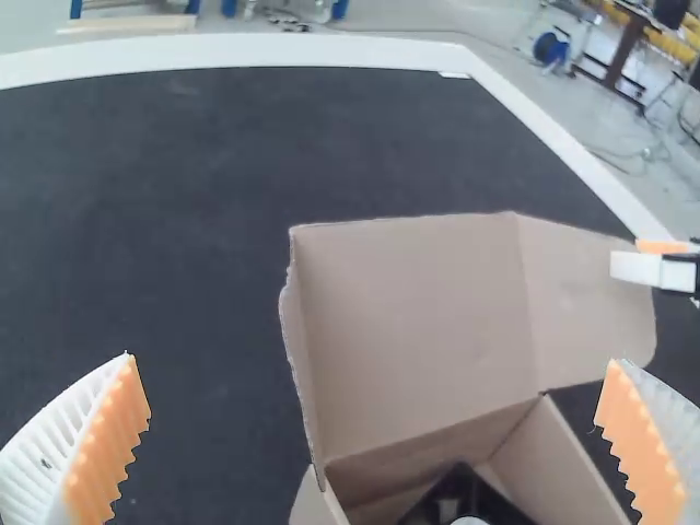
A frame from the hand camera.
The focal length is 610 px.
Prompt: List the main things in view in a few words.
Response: Cardboard box, dark table surface, gripper fingers, background equipment

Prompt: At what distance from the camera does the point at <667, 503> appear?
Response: about 3.4 in

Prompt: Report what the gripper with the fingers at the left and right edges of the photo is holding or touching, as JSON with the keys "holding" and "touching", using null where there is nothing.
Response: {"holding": null, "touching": null}

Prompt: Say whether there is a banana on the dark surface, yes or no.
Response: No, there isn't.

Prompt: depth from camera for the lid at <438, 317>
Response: about 13.8 in

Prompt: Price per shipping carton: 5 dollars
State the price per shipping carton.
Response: 5 dollars

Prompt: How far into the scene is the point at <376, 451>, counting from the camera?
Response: about 13.0 in

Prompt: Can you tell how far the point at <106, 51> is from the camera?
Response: about 31.3 in

